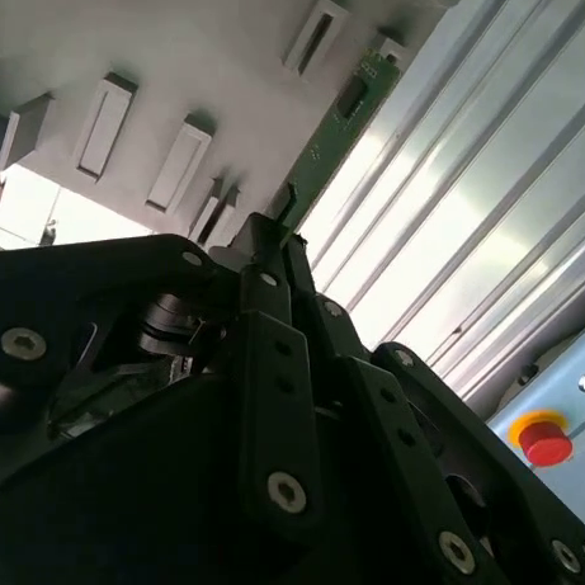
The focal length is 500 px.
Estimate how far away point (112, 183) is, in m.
0.298
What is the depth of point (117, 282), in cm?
9.4
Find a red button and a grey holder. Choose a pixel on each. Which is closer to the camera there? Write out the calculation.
Red button: pixel (547, 446), depth ≈ 32.0 cm
Grey holder: pixel (0, 140), depth ≈ 26.8 cm
Comparison: 26.8 < 32.0
Closer: grey holder
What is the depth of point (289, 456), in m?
0.069
